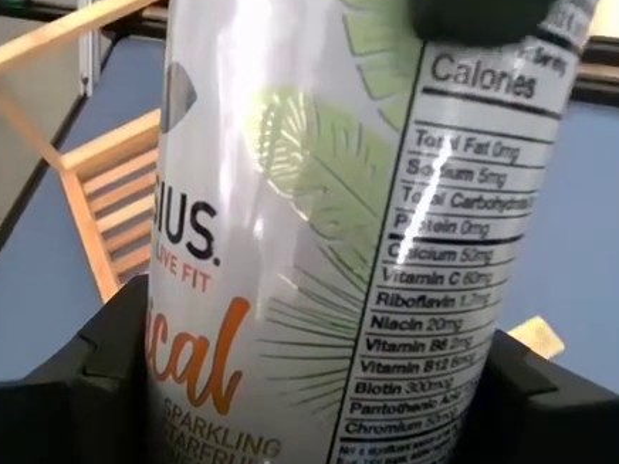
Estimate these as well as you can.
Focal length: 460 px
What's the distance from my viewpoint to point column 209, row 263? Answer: Looks like 6.3 centimeters.
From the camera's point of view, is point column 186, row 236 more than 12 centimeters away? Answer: no
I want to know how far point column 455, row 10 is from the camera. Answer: It's roughly 5.5 centimeters from the lens.
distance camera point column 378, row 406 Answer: Around 6.6 centimeters.
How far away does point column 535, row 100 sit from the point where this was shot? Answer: It's about 6.4 centimeters away.
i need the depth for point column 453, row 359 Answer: I'd estimate 7.0 centimeters.
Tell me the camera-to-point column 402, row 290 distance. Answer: About 6.3 centimeters from the camera.
